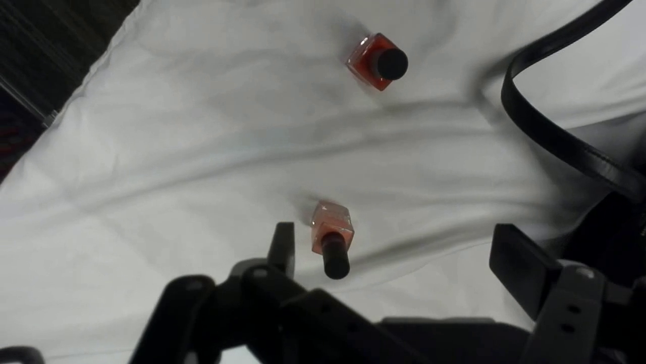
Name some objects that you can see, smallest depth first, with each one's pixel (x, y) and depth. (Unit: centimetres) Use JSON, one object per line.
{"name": "red nail polish bottle", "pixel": [376, 61], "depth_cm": 21.3}
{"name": "black strap", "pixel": [626, 181], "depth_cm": 21.5}
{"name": "red nail polish bottle", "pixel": [332, 232], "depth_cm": 27.1}

